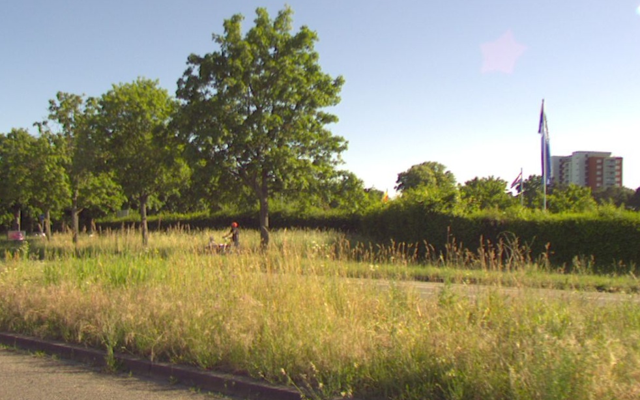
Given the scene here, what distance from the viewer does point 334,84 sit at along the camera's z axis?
35187mm

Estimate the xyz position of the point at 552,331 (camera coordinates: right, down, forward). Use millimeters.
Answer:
(1820, 1023, 5592)

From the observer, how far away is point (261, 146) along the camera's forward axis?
33.6 m

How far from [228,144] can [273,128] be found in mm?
3824

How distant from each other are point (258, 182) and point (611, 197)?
52.8 feet

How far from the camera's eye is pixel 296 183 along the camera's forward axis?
3246cm

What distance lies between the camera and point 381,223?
1436 inches

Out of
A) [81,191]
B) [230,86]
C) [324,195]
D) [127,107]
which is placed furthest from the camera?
[81,191]

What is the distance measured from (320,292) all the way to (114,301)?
2528 mm

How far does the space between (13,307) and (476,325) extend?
5.88 m

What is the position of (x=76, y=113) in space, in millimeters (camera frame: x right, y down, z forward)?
(-17222, -6064, 44200)

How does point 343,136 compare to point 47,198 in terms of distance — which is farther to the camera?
point 47,198

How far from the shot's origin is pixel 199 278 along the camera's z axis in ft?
26.1

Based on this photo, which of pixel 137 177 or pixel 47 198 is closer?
pixel 137 177

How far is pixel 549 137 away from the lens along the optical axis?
36.5 metres

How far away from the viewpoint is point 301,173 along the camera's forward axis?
34.5 m

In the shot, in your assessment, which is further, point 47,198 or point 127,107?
point 47,198

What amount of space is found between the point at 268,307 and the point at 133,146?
114ft

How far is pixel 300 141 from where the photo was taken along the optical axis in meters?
38.0

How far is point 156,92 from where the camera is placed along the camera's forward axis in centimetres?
3766

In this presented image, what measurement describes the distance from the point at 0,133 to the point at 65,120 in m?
21.6

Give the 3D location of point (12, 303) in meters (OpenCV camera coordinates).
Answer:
(-4.17, 1.38, 8.29)

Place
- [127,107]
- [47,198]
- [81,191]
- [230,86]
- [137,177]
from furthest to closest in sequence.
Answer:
[47,198] → [81,191] → [137,177] → [127,107] → [230,86]
